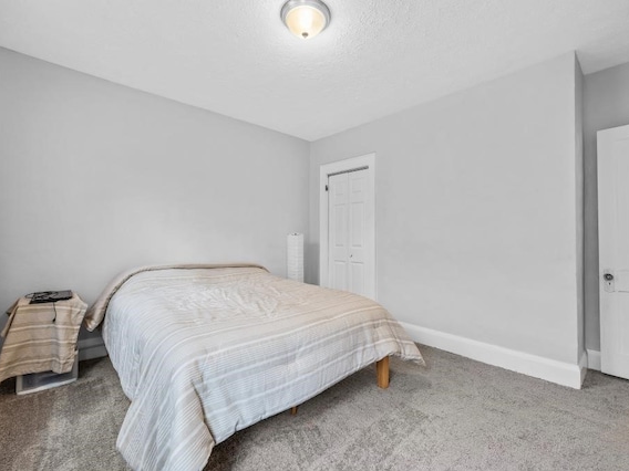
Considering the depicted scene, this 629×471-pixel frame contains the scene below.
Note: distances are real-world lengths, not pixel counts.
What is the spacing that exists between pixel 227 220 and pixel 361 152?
1888 mm

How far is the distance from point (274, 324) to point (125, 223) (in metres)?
2.16

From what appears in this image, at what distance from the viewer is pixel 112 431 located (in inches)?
68.7

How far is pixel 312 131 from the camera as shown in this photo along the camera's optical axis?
4175 millimetres

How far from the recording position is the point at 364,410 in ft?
6.41

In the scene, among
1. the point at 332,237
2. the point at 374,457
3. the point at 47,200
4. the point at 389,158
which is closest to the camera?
the point at 374,457

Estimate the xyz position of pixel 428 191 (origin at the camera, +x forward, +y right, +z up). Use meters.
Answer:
(3.24, 1.21, 0.47)

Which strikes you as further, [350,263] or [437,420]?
[350,263]

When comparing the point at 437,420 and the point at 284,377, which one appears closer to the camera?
the point at 284,377

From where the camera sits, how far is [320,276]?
14.6 ft

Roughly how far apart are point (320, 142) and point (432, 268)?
2412mm

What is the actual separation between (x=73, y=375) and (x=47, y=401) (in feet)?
1.01

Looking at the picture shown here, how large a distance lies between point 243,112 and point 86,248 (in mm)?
2145

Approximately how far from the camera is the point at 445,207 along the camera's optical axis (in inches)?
122

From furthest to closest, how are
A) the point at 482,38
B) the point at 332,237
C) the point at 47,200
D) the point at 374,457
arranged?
the point at 332,237 → the point at 47,200 → the point at 482,38 → the point at 374,457

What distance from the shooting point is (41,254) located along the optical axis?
2.59m

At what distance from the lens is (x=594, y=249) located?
258 cm

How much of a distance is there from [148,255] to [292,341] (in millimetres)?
2189

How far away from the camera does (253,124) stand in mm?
3957

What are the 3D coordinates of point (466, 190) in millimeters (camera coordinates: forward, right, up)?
(2942, 1479, 434)

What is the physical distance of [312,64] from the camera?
2554mm

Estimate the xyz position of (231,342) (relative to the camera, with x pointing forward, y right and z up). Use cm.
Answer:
(148, -40, -52)
